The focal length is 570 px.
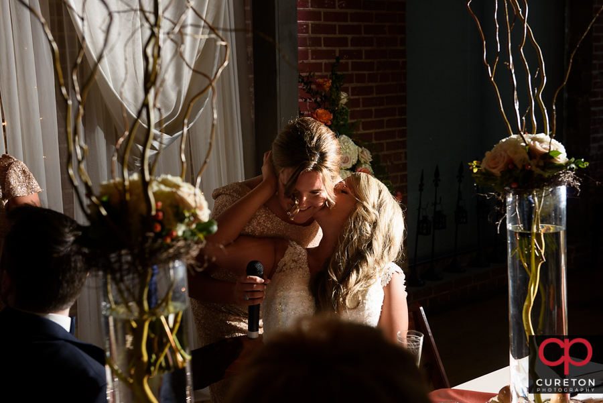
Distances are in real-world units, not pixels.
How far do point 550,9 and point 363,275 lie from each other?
15.5 ft

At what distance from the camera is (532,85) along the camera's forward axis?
5.79m

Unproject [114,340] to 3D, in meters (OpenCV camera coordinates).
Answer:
(-0.25, 0.19, 0.76)

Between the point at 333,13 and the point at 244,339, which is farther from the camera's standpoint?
the point at 333,13

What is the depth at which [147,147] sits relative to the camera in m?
0.75

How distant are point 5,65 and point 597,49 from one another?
16.1ft

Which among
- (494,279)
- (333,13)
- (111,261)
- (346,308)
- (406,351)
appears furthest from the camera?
(494,279)

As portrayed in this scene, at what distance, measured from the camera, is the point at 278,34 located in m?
3.09

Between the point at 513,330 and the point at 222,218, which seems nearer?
the point at 513,330

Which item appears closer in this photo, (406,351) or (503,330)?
(406,351)

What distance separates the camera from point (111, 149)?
3.06 meters

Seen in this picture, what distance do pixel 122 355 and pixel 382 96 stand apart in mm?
3772

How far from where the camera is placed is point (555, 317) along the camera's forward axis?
1201mm

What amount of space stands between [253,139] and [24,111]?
135cm

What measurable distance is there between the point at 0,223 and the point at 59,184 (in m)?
0.37

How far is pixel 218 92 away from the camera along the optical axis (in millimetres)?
3418

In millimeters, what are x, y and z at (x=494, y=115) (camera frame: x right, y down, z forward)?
(1833, -813, 5441)

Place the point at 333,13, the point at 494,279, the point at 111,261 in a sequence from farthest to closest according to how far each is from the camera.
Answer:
1. the point at 494,279
2. the point at 333,13
3. the point at 111,261

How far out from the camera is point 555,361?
3.92 ft

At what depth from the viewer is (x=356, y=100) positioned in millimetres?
4141

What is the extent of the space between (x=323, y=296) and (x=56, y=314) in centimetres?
85

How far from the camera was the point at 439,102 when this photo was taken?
4926mm

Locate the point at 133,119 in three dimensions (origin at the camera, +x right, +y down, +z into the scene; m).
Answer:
(-0.87, -0.42, 2.97)
